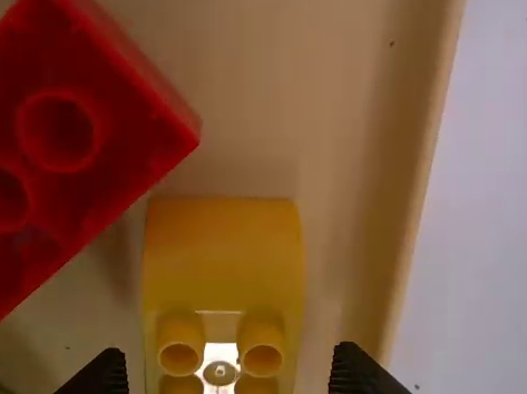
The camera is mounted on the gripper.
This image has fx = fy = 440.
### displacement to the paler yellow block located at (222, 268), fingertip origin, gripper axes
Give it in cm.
left by 0.2 cm, then up by 2.7 cm, then back by 0.2 cm

